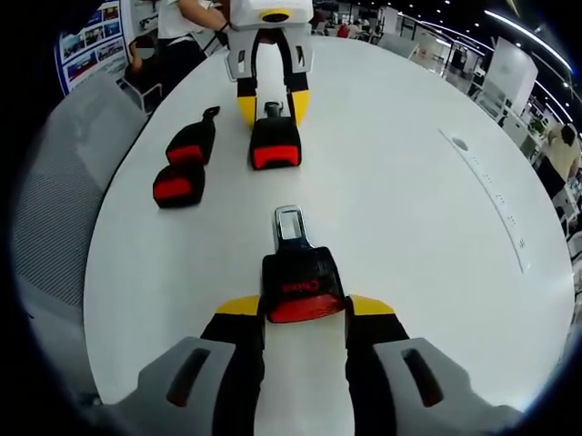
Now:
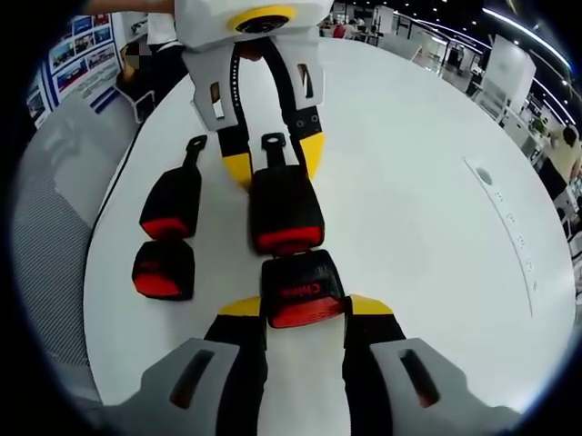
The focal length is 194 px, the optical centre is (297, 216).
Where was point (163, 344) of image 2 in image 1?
[164, 246]
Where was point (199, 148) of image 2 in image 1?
[213, 114]
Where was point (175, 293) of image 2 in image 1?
[186, 195]
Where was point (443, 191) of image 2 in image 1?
[415, 145]
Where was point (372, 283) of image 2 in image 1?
[346, 194]
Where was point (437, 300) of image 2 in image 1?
[410, 217]
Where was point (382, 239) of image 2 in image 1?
[355, 167]
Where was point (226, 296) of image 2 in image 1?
[228, 200]
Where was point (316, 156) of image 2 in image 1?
[303, 108]
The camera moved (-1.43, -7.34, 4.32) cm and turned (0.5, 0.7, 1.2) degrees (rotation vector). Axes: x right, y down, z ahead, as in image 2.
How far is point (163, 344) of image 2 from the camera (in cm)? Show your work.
In image 1: (164, 246)
Lens distortion: too large to triangulate
Depth by eye ≈ 10.3 cm
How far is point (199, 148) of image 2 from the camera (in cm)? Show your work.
In image 1: (213, 114)
Lens distortion: too large to triangulate
Depth by eye ≈ 21.7 cm
